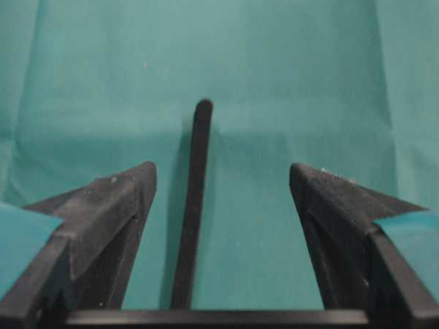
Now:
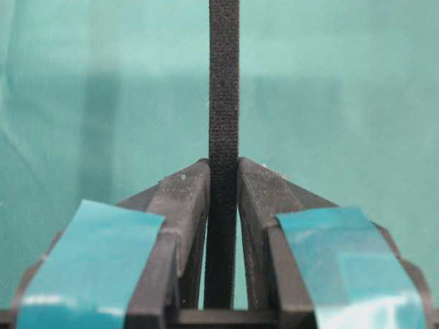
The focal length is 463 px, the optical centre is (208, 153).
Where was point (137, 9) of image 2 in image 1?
[122, 83]
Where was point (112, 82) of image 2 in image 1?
[102, 141]
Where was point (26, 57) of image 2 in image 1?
[32, 124]
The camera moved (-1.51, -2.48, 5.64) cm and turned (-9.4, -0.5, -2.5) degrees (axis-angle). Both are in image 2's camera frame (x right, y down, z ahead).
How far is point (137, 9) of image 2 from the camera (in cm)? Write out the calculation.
Match in image 1: (122, 83)
Lens distortion: small
Without the rotation = (122, 83) rotated by (9.4, 0.5, 2.5) degrees = (128, -1)
Parallax in y = -1 - 9 = -10 px
Pixels from centre = -1 - 153 = -154 px
Depth = (focal length * move down - pixels from centre * move ahead) / parallax = (463 * (-2.48) - (-154) * 5.64) / (-10) = (-1148.24 - (-868.56)) / (-10) = -279.68 / (-10) = 28.0 cm
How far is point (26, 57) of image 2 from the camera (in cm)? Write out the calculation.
Match in image 1: (32, 124)
Lens distortion: small
Without the rotation = (32, 124) rotated by (9.4, 0.5, 2.5) degrees = (35, 39)
Parallax in y = 39 - 57 = -18 px
Pixels from centre = 39 - 153 = -114 px
Depth = (focal length * move down - pixels from centre * move ahead) / parallax = (463 * (-2.48) - (-114) * 5.64) / (-18) = (-1148.24 - (-642.96)) / (-18) = -505.28 / (-18) = 28.1 cm
